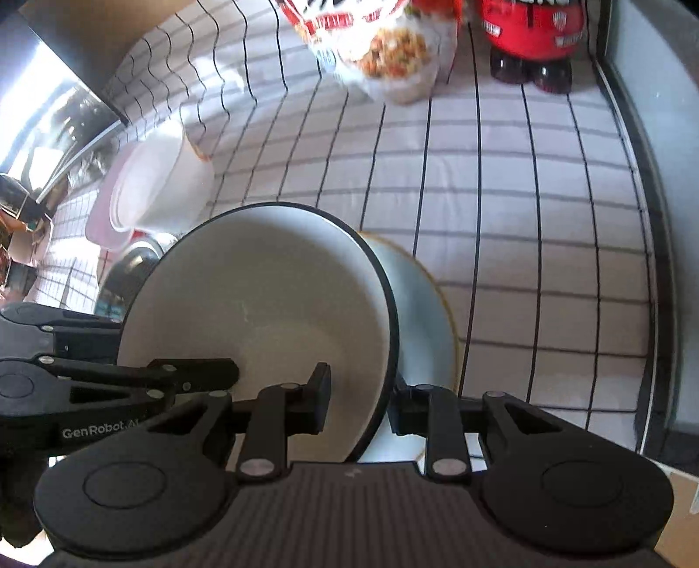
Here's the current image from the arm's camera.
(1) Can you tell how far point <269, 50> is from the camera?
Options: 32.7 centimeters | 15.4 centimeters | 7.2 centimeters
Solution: 32.7 centimeters
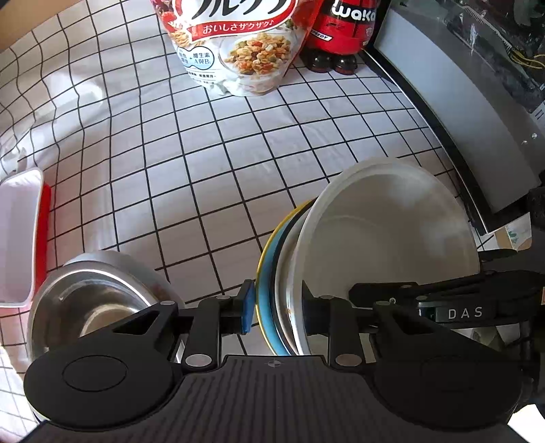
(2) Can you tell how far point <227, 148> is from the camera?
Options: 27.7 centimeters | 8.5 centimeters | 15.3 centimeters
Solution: 27.7 centimeters
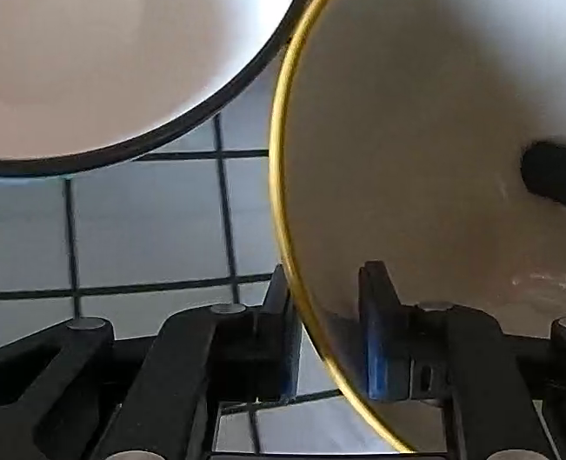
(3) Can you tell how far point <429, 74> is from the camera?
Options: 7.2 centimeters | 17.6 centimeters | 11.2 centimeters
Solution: 17.6 centimeters
